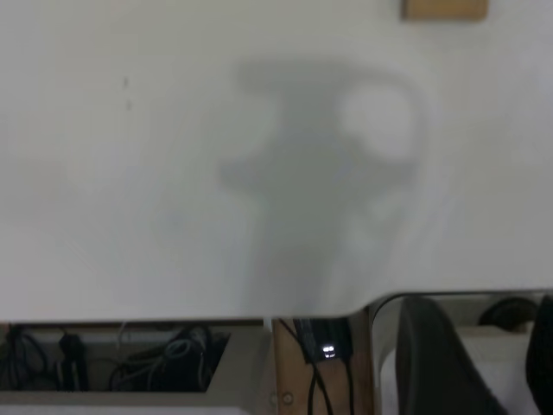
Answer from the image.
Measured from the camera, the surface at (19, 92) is 0.49 meters away.
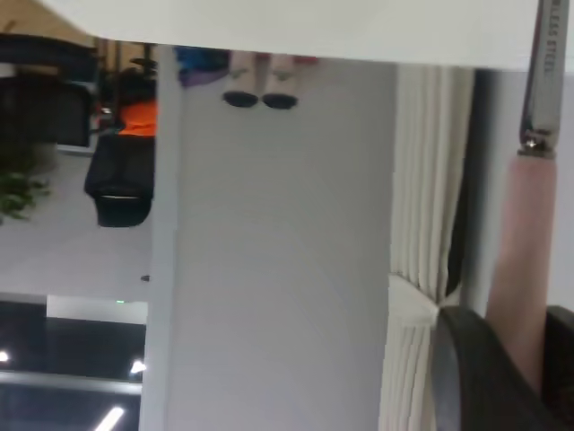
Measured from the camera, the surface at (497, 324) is 0.12 meters away.
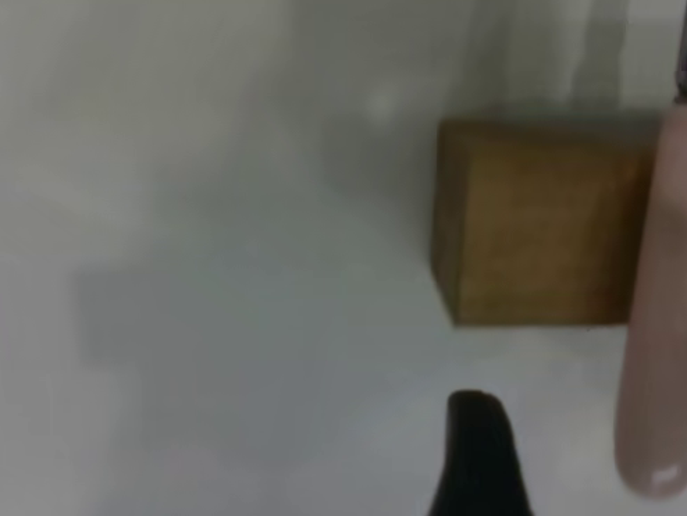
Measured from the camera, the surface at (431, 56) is 0.17 meters away.
